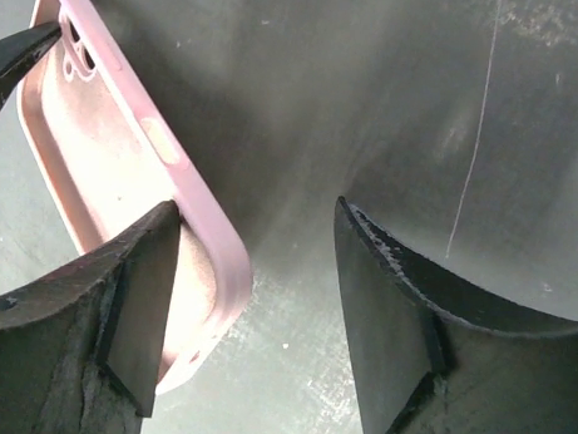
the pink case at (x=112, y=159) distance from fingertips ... 8 centimeters
